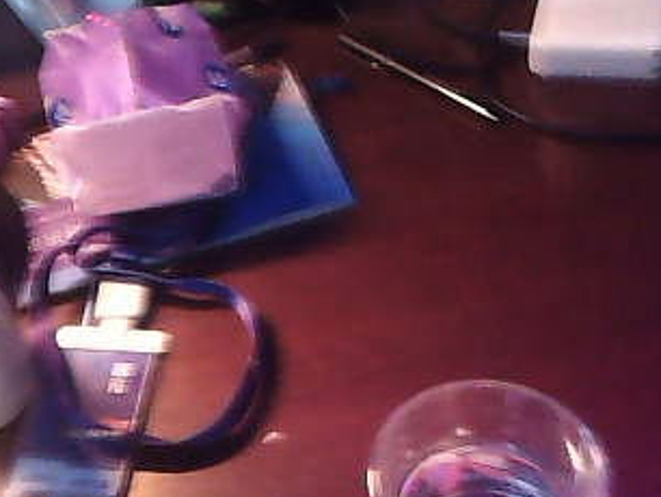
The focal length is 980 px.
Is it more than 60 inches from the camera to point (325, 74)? No.
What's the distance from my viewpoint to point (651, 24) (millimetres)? Approx. 616 millimetres.
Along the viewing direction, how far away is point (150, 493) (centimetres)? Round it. Approx. 46 centimetres.
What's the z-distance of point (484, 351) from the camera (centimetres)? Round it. Approx. 50 centimetres.
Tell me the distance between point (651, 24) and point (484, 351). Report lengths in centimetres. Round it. Approx. 25 centimetres.
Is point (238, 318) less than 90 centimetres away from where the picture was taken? Yes.
